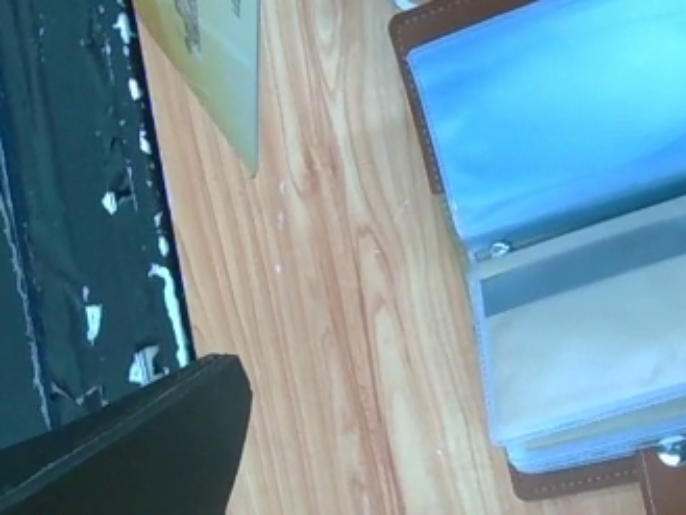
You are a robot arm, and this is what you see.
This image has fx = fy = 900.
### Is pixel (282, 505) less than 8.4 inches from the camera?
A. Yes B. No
B

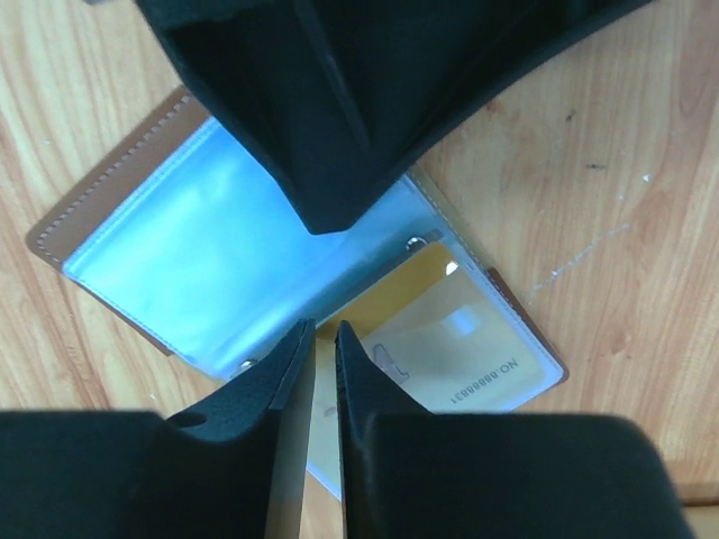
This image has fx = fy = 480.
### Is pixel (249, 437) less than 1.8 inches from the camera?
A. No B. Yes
A

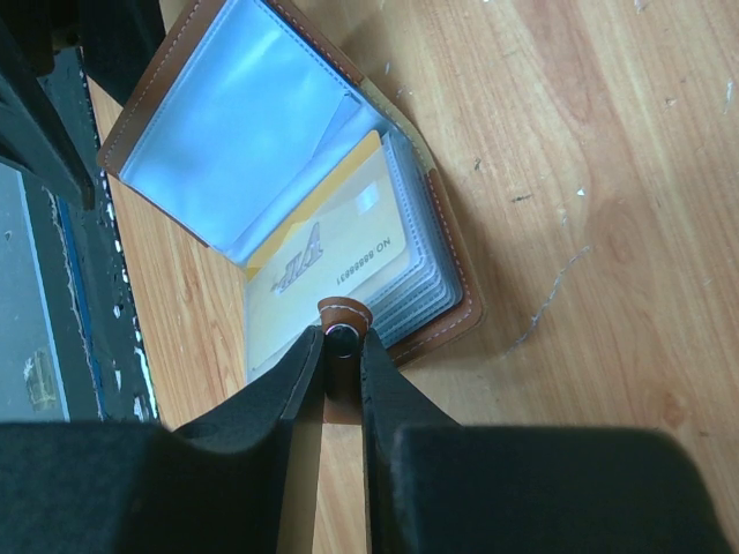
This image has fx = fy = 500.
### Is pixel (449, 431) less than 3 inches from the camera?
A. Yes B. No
A

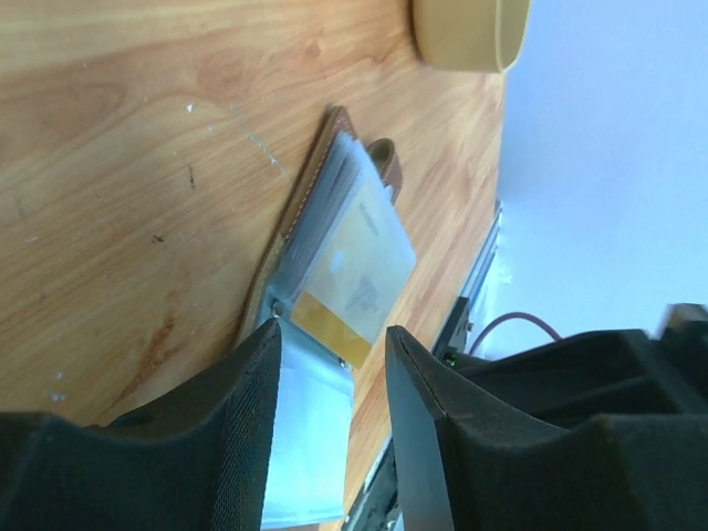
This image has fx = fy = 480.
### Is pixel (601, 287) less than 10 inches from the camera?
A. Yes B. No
B

